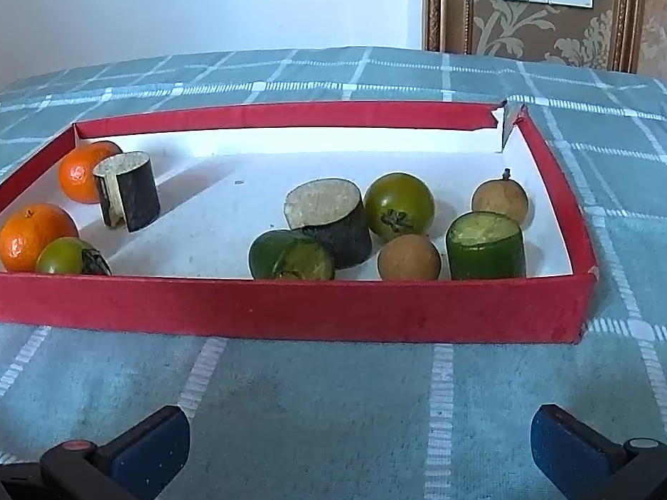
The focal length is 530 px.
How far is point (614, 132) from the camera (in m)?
0.398
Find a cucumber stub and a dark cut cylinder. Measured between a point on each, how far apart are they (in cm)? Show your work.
Cucumber stub: at (482, 242), depth ≈ 20.8 cm
Dark cut cylinder: at (126, 187), depth ≈ 25.9 cm
Difference across the image ≈ 17.5 cm
Depth difference = 25.9 − 20.8 = 5.1 cm
Straight-line distance = √(difference across the image² + depth difference²) = √(17.5² + 5.1²) = 18.2 cm
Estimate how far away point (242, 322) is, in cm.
20.0
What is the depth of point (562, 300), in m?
0.188
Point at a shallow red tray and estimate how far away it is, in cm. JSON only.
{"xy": [214, 152], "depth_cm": 34.6}
